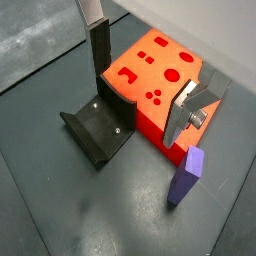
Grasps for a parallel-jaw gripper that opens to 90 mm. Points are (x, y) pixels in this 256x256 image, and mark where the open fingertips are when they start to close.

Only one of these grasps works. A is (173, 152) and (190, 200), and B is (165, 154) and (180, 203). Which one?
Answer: A

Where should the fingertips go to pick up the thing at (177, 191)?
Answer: [[172, 165], [201, 180]]

